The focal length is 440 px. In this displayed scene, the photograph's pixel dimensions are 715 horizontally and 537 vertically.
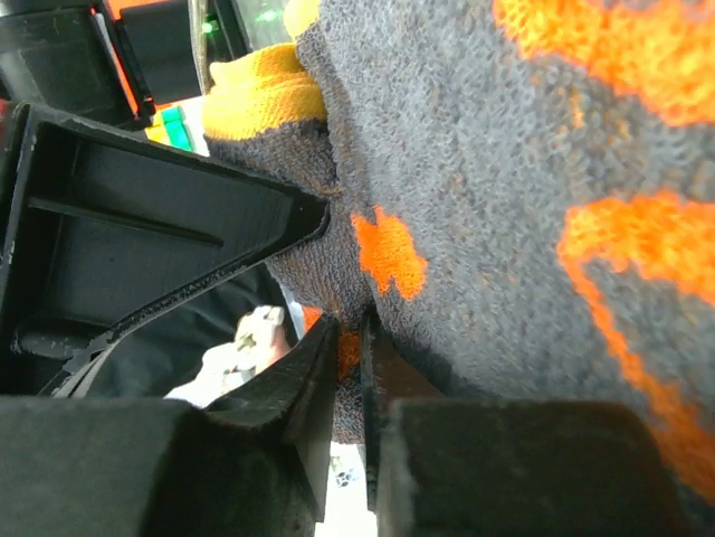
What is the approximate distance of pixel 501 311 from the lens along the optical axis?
79mm

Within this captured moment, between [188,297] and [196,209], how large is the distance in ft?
0.09

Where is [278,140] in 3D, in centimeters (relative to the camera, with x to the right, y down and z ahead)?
(-2.7, -3.8, 13.3)

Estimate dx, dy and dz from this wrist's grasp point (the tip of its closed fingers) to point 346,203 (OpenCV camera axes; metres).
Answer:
(-0.001, -0.037, -0.018)

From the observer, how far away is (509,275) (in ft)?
0.24

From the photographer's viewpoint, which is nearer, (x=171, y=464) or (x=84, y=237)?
(x=171, y=464)

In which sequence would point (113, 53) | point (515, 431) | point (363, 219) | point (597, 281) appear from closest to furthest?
point (515, 431) < point (597, 281) < point (363, 219) < point (113, 53)

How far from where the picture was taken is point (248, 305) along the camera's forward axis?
107.8 cm

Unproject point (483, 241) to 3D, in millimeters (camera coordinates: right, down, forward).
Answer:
(20, -4, 76)

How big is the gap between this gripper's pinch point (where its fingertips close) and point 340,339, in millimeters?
8

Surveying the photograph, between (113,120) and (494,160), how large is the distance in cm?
29.4

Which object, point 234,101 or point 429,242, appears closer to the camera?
point 429,242

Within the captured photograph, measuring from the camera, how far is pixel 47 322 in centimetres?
12.6

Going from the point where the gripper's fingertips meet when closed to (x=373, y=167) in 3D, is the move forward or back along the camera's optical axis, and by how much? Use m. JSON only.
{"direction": "back", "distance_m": 0.042}

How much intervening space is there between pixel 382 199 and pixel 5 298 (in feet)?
0.33

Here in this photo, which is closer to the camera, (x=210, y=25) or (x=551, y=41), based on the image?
(x=551, y=41)

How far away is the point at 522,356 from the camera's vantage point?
0.248 ft

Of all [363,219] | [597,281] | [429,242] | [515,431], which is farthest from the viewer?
[363,219]

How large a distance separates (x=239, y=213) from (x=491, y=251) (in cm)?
8.8

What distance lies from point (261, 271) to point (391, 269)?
1.02 meters

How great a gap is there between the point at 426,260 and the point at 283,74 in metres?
0.08

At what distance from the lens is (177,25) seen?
11.23 inches

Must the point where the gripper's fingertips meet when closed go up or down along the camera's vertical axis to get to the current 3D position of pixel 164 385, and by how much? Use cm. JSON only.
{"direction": "down", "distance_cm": 27.3}

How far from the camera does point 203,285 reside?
0.451 feet

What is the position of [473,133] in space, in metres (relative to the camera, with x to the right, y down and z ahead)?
(0.017, -0.021, 0.069)

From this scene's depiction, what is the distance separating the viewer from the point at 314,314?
0.15 meters

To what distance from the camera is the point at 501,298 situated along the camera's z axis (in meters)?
0.08
